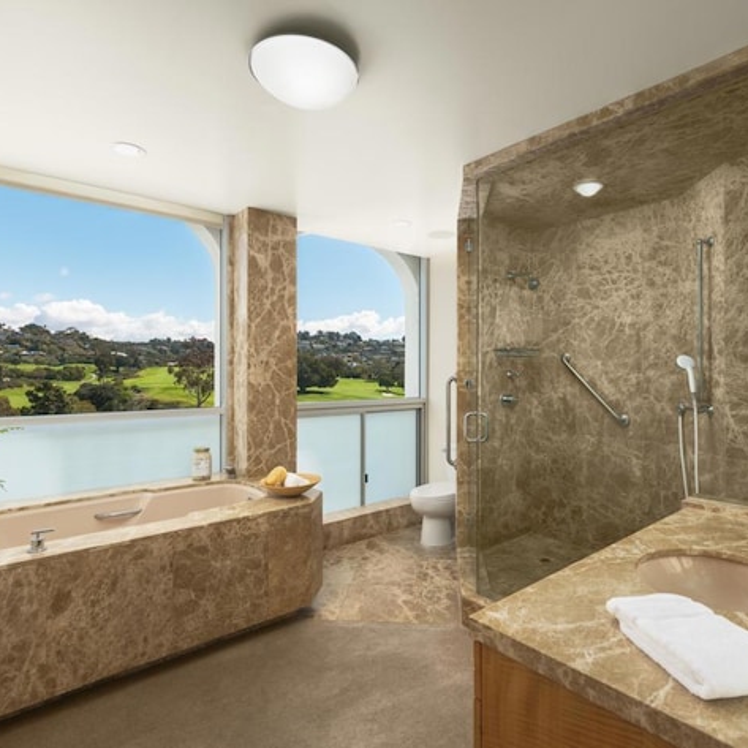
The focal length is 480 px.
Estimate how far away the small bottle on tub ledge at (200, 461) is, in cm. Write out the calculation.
Opposite edges: (202, 446), (201, 480)
True span ≈ 22.5 cm
Apparent span = √((202 − 201)² + (480 − 446)²) = 34 px
Distance = focal length × true span ÷ apparent span = 480 × 22.5 ÷ 34 = 317.6 cm
